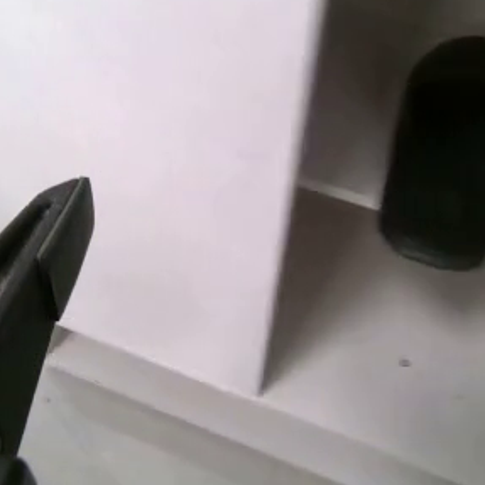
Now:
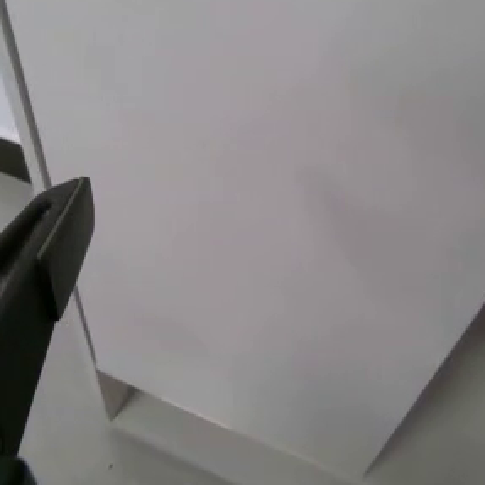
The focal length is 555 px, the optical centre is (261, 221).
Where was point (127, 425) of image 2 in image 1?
[61, 362]
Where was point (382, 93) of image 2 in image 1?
out of view
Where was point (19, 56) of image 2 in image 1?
out of view
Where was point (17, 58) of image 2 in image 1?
out of view
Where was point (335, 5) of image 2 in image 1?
out of view
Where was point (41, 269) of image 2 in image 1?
on the gripper
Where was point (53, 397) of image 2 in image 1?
out of view
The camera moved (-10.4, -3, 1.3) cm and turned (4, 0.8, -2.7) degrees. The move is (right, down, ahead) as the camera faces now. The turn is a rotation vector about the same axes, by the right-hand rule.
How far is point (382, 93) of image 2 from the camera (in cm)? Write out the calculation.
Match in image 1: out of view, so can't triangulate
Estimated depth ≈ 22.8 cm
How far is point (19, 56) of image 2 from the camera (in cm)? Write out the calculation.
Match in image 1: out of view, so can't triangulate
Estimated depth ≈ 28.7 cm
